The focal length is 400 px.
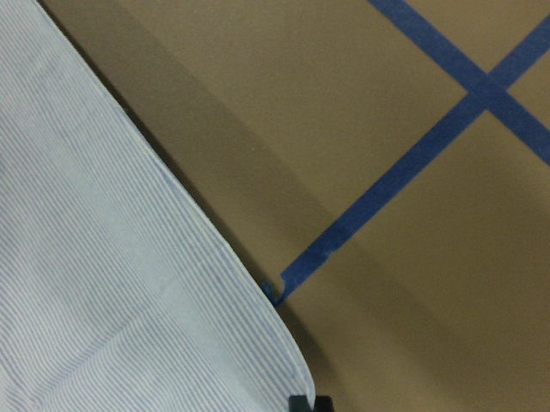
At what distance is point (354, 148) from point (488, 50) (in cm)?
6.6

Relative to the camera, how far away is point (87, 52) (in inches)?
8.08

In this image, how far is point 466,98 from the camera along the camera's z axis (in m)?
0.164

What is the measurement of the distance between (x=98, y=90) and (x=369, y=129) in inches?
5.37

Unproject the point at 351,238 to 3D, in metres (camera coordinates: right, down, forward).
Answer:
(0.034, 0.015, 0.176)

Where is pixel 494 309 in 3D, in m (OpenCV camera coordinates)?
(0.090, 0.043, 0.163)

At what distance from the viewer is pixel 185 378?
0.616 ft

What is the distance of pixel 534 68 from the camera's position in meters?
0.158

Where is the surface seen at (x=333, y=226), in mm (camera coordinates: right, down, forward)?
(26, 10, 177)

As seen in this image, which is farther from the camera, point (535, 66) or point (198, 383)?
point (198, 383)

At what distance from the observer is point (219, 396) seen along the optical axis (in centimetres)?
18.1

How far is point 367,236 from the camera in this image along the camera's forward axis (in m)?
0.174

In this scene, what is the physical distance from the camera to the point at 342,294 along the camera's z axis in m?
0.177

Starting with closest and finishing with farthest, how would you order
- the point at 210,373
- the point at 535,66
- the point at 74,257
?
the point at 535,66, the point at 210,373, the point at 74,257

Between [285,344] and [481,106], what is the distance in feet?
0.419

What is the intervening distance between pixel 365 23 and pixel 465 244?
0.340 feet

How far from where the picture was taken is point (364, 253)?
175 millimetres

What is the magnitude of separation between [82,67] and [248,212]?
115 mm

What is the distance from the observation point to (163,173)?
0.192 m

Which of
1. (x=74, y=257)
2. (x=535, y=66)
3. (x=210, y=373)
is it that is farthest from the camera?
(x=74, y=257)

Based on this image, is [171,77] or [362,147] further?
[171,77]

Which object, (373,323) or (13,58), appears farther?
(13,58)

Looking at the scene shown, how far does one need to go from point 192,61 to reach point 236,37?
25 millimetres
